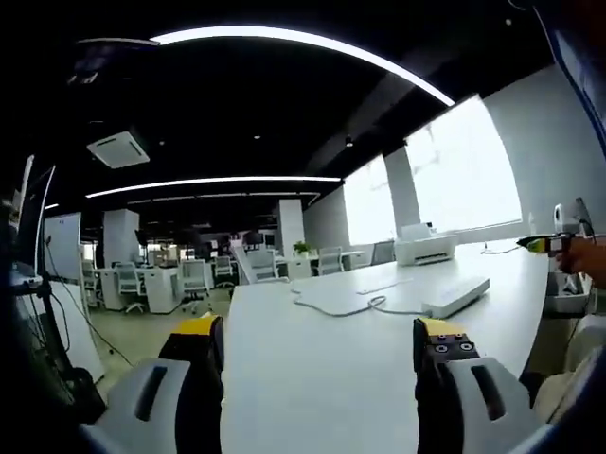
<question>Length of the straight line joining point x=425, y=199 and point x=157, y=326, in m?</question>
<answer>4.54</answer>
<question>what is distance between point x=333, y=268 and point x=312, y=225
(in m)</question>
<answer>3.53</answer>
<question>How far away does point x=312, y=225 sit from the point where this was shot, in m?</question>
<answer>6.97</answer>
